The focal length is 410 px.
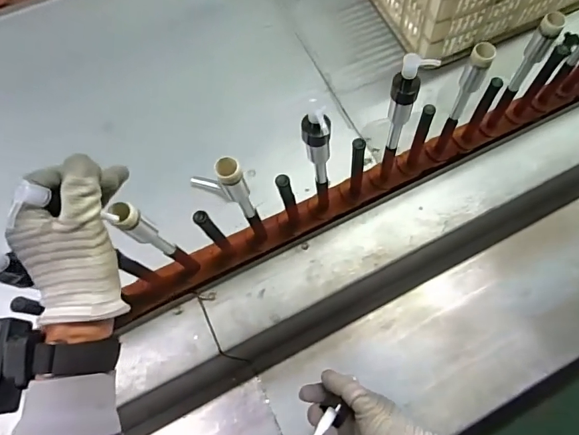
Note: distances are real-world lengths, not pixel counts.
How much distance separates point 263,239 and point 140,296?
0.599 ft

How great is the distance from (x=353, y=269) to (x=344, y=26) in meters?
0.458

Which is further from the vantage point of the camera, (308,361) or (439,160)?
(308,361)

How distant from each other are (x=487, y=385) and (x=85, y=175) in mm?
689

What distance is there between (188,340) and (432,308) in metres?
0.418

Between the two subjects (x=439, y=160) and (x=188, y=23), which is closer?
(x=439, y=160)

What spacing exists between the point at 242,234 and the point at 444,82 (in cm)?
41.8

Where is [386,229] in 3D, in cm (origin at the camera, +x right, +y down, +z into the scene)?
(15.0, 1.9, 61.2)

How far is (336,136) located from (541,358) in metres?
0.548

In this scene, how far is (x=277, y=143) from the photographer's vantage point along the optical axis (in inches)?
28.25

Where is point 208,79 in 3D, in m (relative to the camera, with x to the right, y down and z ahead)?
(-0.134, -0.238, 0.737)

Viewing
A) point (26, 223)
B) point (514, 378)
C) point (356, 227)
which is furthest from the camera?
point (514, 378)

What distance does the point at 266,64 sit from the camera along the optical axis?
73.7 centimetres

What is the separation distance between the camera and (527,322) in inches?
28.13

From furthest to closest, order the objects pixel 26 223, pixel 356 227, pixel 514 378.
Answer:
pixel 514 378 → pixel 356 227 → pixel 26 223

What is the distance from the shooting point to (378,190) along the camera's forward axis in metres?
0.617

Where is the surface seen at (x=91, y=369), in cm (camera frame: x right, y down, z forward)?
(-15.5, 12.1, 35.2)

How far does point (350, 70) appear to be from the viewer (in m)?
0.736

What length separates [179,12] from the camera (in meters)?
0.733

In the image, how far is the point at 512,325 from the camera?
2.335 ft

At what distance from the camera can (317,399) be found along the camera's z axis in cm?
45.5

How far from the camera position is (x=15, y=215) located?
0.343m

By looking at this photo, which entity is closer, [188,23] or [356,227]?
[356,227]
